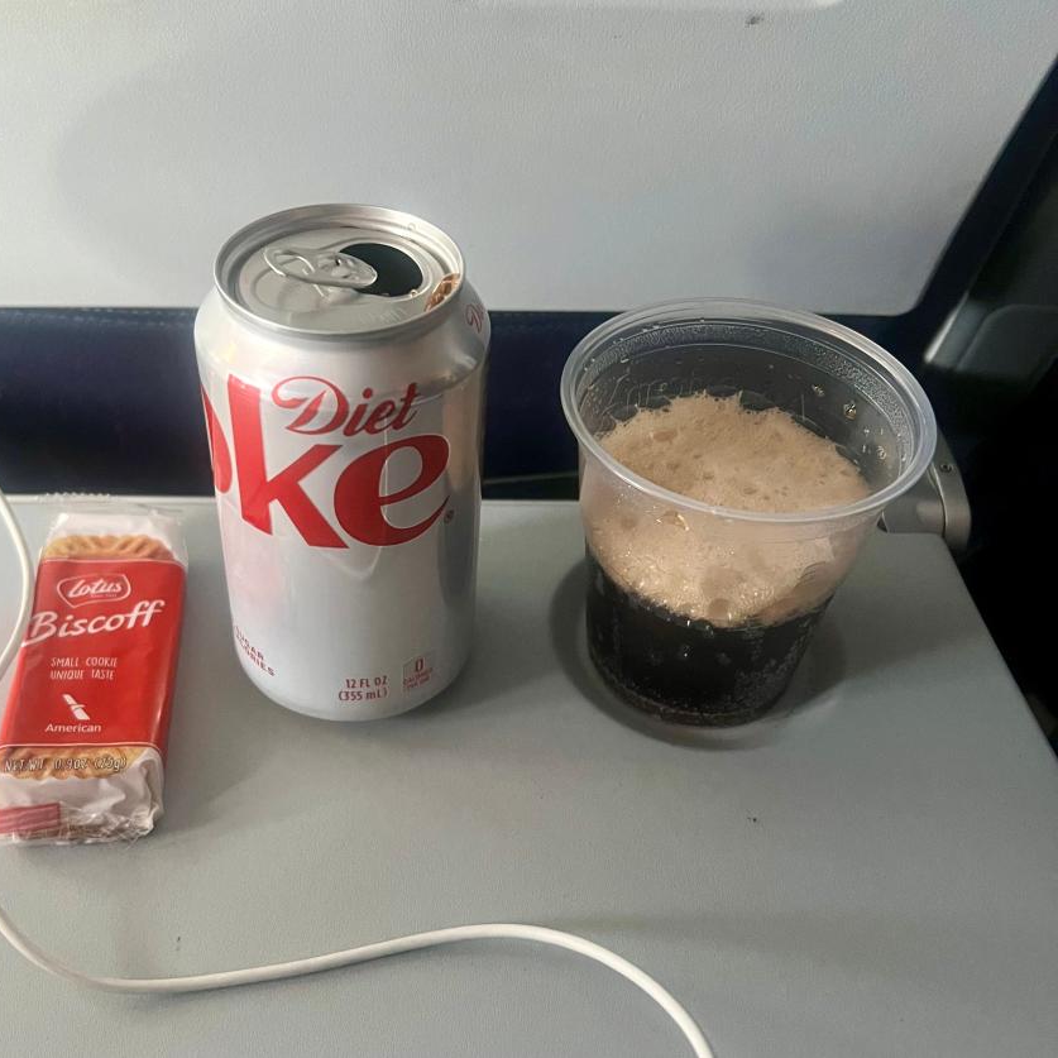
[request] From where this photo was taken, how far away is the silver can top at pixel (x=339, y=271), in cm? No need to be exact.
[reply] around 35 centimeters
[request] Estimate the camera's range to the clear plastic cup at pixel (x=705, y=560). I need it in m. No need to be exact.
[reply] around 0.38 meters
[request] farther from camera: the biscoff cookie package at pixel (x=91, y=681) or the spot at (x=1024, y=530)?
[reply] the spot at (x=1024, y=530)
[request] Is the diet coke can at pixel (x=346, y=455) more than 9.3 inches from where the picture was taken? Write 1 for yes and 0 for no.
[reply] 1
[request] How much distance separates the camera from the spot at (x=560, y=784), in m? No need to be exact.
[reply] around 0.39 meters
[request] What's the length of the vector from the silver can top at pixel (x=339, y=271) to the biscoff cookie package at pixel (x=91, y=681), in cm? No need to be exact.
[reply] around 12 centimeters
